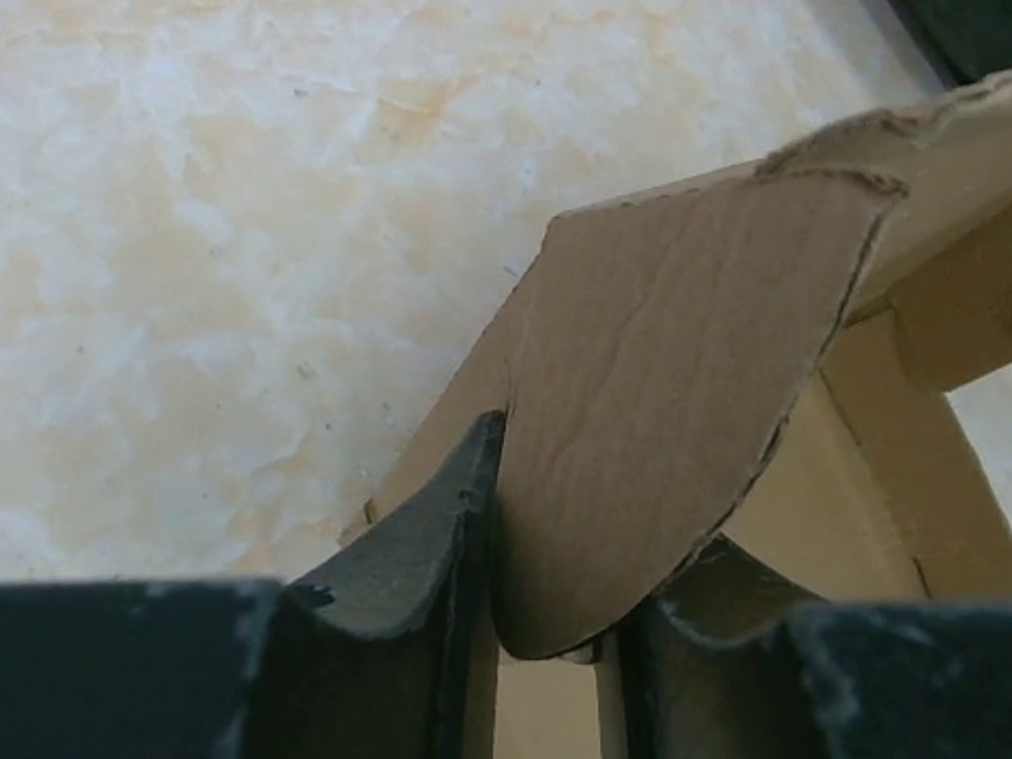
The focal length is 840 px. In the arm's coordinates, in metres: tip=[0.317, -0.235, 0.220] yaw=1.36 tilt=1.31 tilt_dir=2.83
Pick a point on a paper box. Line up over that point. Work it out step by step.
Paper box: at (719, 341)
Spot straight below the gripper: (556, 441)
Gap right in the image ≈ -0.005 m, after correcting for the viewing angle (in raw pixels, the point is right of the landing spot)
Gap up in the image ≈ -0.008 m, after correcting for the viewing angle (in raw pixels, the point is above the landing spot)
Image right, in the arm's axes = (cos(yaw), sin(yaw)) = (cos(1.36), sin(1.36)) = (0.209, 0.978)
Image up, in the arm's axes = (-sin(yaw), cos(yaw)) = (-0.978, 0.209)
Move = gap right × image right + gap up × image up = -0.005 × (0.209, 0.978) + (-0.008) × (-0.978, 0.209) = (0.007, -0.007) m
Goal = tip + move = (0.317, -0.235) + (0.007, -0.007) = (0.324, -0.242) m
Distance to move = √(0.007² + (-0.007)²) = 0.010 m
Lined up before moving (within 0.02 m)? 0.010 < 0.02, so yes
